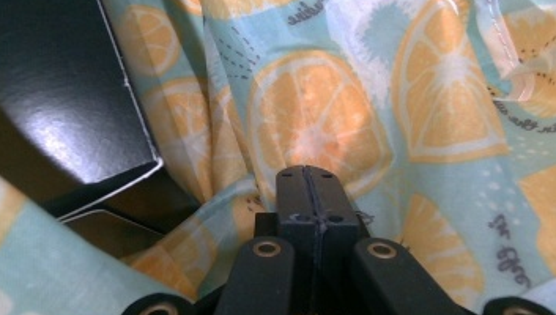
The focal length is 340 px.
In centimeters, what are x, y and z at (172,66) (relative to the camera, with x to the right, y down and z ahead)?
(-3.6, -3.1, 11.7)

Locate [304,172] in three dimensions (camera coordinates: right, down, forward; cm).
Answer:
(0.8, 0.5, 10.2)

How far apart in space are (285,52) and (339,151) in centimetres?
3.9

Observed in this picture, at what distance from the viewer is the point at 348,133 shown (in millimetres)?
120

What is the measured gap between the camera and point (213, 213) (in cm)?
9.8

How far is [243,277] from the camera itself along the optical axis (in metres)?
0.06

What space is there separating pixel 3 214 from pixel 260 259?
61mm

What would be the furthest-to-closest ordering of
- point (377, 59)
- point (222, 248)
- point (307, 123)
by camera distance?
point (377, 59)
point (307, 123)
point (222, 248)

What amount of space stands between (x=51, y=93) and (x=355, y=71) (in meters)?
0.11

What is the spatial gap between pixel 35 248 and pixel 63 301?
14 mm

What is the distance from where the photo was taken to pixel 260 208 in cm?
10.1

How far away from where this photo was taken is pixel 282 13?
0.13m

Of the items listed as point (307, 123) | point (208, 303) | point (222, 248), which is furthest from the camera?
point (307, 123)

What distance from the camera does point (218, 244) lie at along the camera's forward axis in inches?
3.70

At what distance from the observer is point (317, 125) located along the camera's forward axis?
116mm

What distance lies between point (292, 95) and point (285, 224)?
0.175ft

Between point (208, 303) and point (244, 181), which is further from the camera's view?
point (244, 181)

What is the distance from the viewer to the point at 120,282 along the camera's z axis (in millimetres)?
81

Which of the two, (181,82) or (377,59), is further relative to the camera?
(377,59)

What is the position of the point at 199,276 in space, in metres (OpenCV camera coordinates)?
(-0.022, 0.033, 0.092)

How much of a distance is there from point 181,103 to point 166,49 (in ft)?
0.07

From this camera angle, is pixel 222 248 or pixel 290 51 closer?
pixel 222 248

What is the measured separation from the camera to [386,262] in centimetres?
6.6
